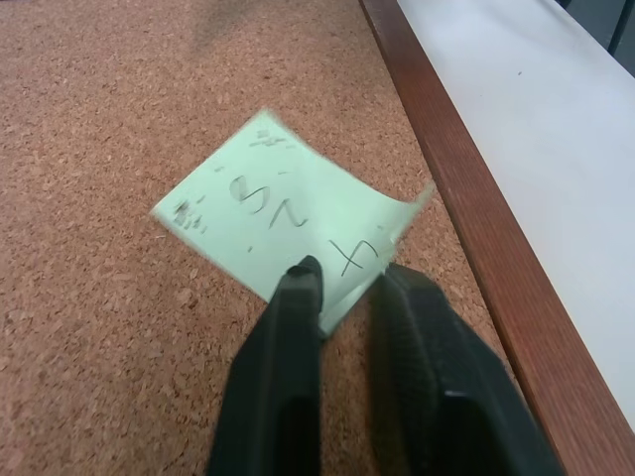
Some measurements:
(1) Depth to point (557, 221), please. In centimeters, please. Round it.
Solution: around 13 cm
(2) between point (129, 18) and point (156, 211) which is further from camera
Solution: point (129, 18)
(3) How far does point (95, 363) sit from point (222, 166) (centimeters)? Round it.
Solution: around 7 cm
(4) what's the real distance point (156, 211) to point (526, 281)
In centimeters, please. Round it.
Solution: around 11 cm
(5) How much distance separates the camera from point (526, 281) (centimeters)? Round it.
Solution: around 10 cm
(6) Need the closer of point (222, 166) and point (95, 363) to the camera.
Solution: point (95, 363)
